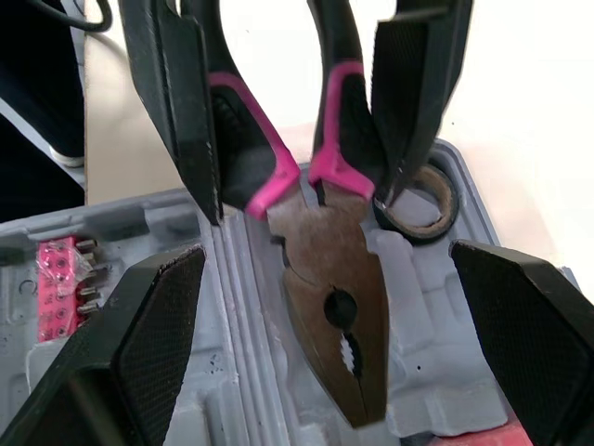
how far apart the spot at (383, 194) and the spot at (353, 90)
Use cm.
3.2 cm
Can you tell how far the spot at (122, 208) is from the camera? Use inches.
6.7 in
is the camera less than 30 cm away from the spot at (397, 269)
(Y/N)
Y
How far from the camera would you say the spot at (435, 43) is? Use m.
0.079 m
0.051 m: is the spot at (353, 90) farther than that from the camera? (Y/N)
Y
